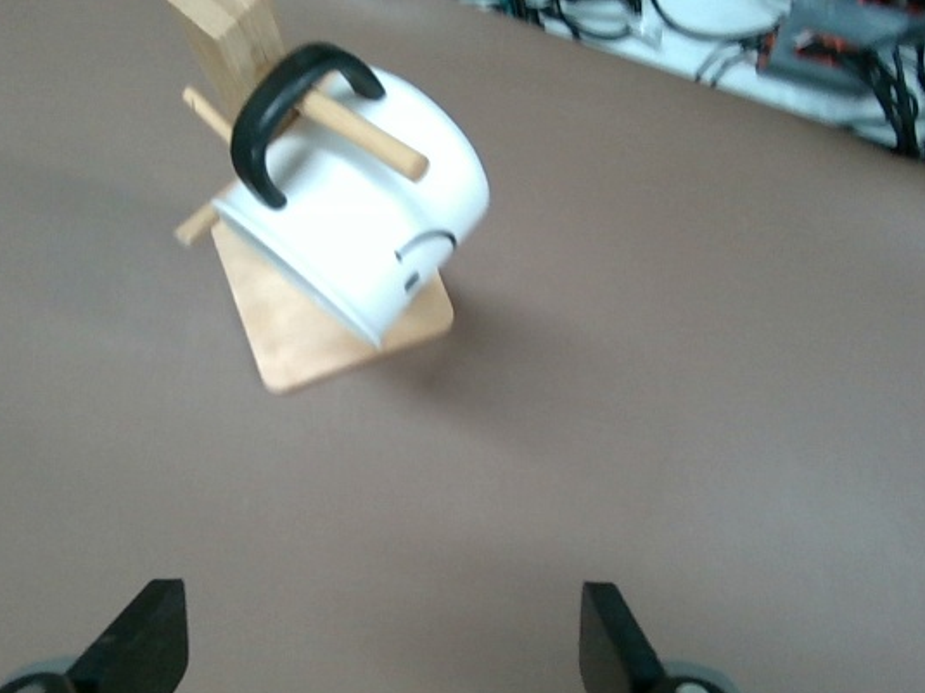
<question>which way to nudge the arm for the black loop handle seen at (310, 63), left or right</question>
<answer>left</answer>
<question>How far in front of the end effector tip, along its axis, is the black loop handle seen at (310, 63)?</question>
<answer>around 3.1 in</answer>
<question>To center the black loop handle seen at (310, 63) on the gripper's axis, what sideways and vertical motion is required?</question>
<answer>left by 1.2 in / up by 6.3 in</answer>
